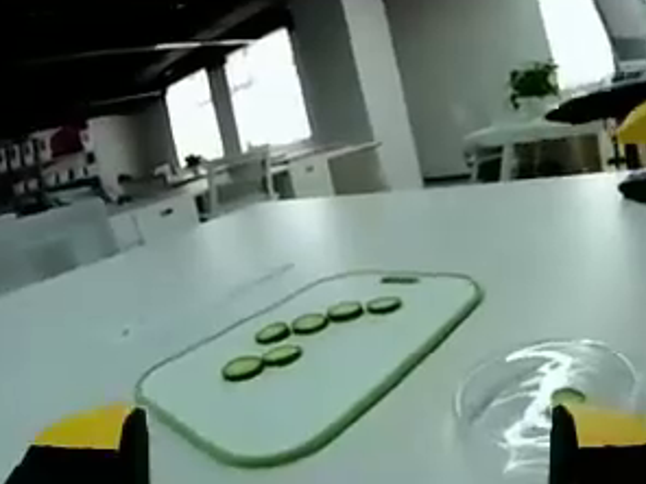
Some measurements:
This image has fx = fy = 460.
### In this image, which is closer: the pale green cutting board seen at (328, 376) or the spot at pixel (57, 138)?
The pale green cutting board seen at (328, 376), it seems.

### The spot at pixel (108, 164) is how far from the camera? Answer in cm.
Roughly 562.9 cm from the viewpoint.

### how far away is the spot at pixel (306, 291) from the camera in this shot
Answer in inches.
That's 20.5 in.

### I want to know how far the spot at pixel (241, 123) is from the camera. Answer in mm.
Roughly 5842 mm from the viewpoint.

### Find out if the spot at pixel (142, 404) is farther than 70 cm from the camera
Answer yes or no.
No

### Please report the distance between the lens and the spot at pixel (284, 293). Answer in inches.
It's about 21.3 in away.

